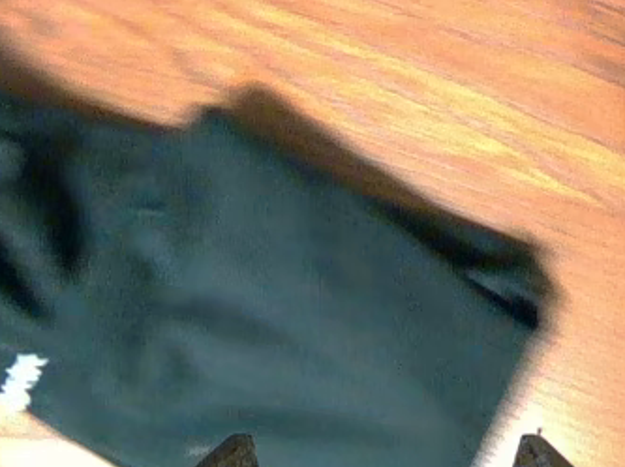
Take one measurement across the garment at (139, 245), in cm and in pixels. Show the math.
True size ≈ 17.0 cm
Opposite edges: (65, 434), (187, 127)
Apparent size = √((187 − 65)² + (434 − 127)²) = 330 px
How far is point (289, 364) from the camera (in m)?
0.28
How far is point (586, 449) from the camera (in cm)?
26.2
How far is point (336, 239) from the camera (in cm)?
27.2
